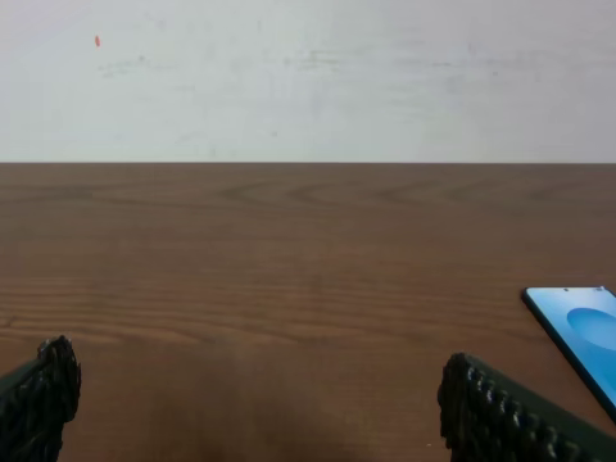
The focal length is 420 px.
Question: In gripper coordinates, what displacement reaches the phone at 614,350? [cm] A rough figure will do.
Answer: Move 26 centimetres to the right, 14 centimetres down and 17 centimetres forward.

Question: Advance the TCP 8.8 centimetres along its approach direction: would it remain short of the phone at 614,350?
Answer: Yes.

